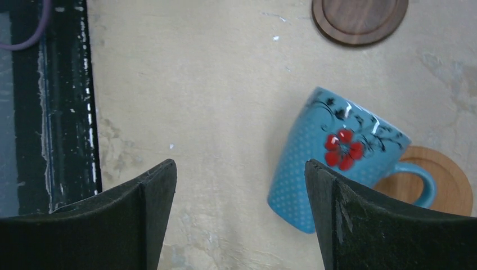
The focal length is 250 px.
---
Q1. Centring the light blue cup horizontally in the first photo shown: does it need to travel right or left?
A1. left

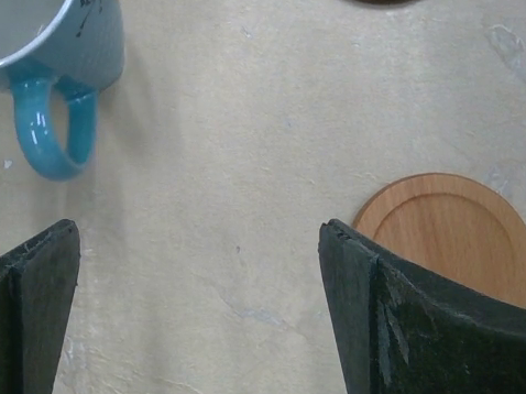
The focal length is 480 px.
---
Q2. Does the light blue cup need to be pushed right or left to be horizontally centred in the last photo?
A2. right

